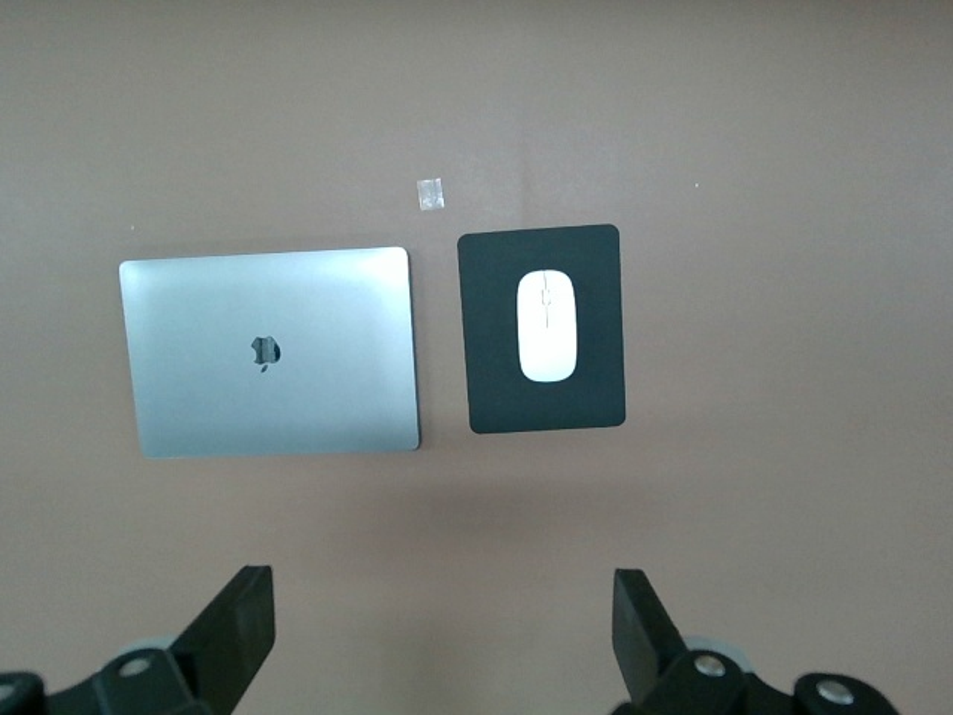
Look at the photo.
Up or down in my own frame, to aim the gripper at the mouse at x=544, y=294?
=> Up.
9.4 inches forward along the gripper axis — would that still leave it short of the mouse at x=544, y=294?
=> Yes.
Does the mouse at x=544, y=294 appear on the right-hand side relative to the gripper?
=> Yes.
